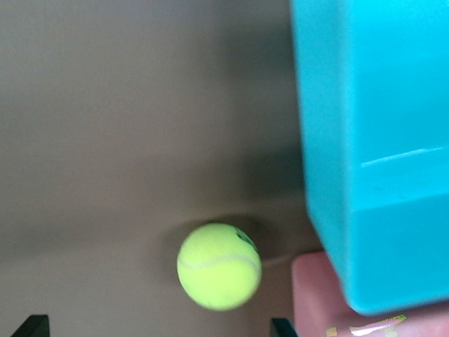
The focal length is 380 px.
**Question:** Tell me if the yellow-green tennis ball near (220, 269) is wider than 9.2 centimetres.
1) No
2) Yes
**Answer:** 1) No

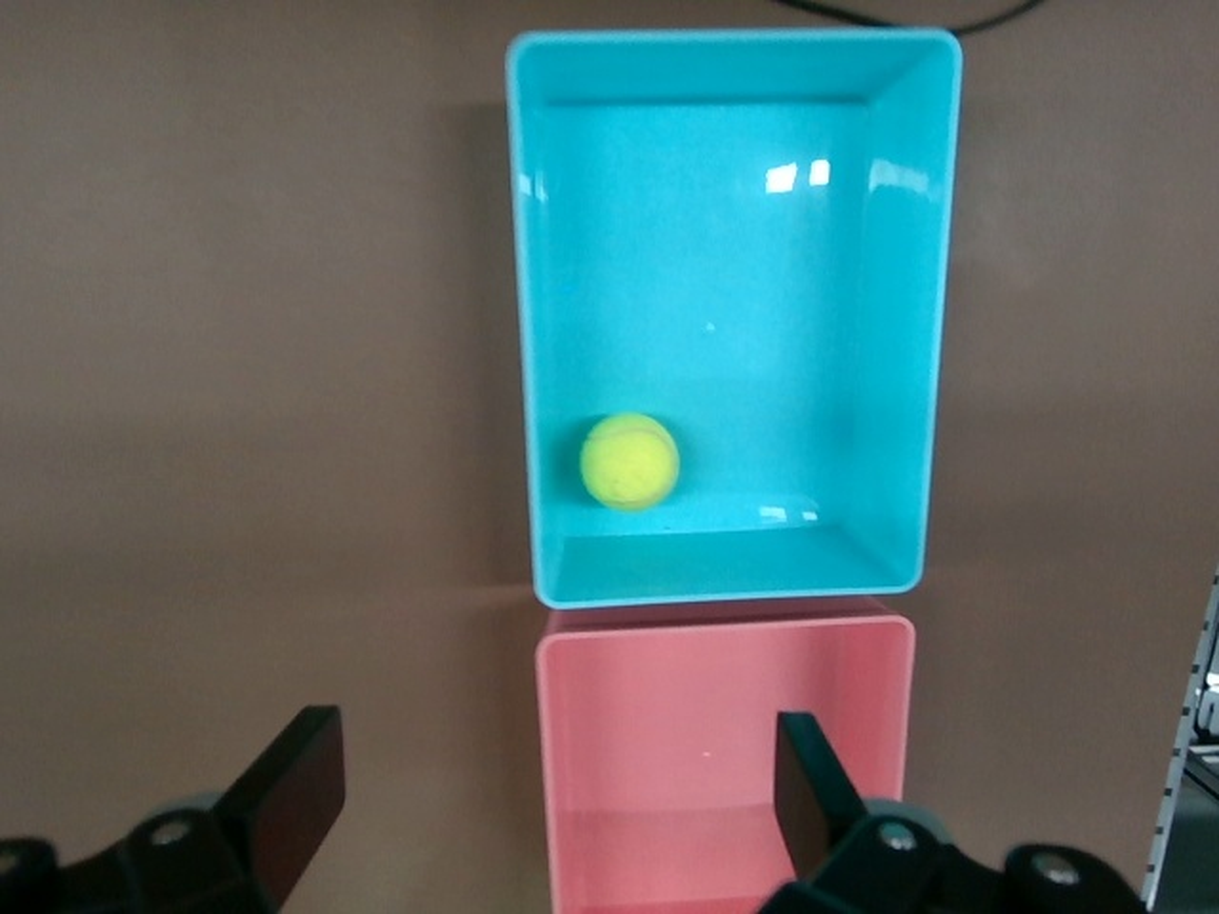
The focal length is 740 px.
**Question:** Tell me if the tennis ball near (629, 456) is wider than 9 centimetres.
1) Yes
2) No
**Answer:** 2) No

